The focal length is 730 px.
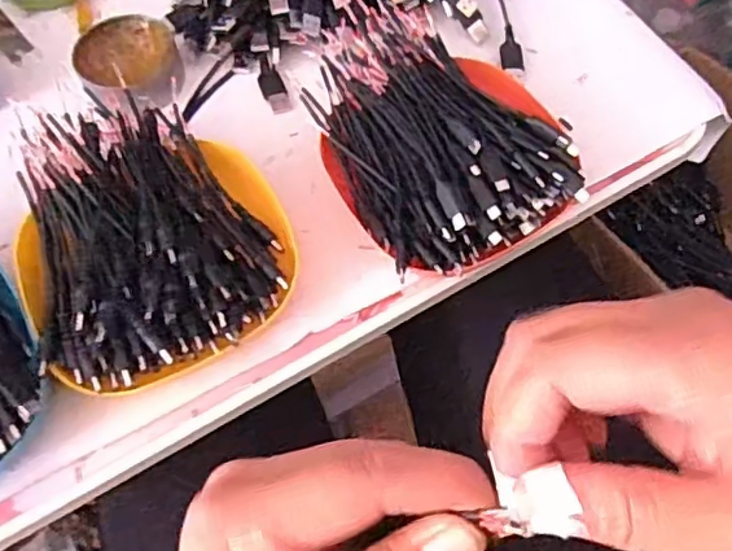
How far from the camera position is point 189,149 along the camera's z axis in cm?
43.0

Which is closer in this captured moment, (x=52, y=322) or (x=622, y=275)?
(x=52, y=322)

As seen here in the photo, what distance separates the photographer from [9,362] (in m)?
0.372

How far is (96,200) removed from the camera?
0.397m

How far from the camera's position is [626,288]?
0.649 m

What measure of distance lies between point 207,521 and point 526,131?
28.9cm

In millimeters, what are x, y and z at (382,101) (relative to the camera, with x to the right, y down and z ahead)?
(10, -102, 423)

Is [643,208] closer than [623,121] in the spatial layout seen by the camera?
No

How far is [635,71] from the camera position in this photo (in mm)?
479

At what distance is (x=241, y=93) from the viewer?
19.13 inches

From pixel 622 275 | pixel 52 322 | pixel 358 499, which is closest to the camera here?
pixel 358 499

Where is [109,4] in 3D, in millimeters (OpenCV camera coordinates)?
(-182, -193, 528)

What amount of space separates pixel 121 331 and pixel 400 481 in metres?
0.217

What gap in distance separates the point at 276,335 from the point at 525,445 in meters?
0.233

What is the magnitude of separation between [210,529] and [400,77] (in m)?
0.302

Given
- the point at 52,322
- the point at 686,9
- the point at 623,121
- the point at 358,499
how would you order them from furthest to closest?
the point at 686,9, the point at 623,121, the point at 52,322, the point at 358,499

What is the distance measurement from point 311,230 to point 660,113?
24.2 centimetres

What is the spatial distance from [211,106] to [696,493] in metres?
0.396

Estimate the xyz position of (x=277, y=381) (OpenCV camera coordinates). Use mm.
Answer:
(-47, 57, 402)

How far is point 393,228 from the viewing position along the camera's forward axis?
0.397 meters

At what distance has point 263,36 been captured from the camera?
492 mm

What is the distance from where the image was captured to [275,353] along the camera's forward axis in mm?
405

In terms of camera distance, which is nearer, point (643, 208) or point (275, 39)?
point (275, 39)
